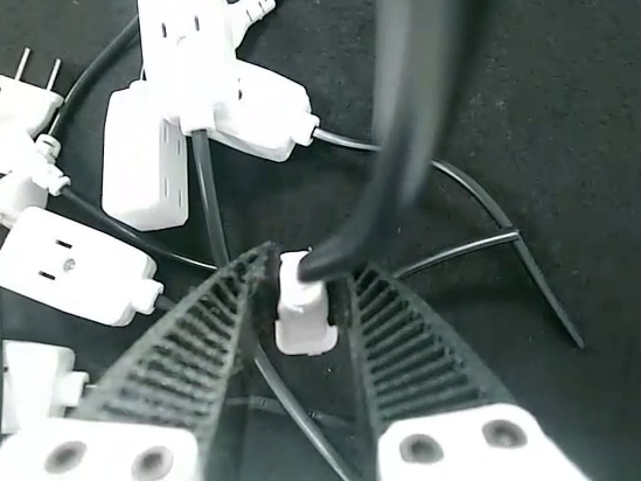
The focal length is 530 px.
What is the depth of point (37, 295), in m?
0.186
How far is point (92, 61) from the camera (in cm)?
23.5
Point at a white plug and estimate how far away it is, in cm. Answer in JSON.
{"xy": [56, 262], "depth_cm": 18.9}
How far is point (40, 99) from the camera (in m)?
0.222
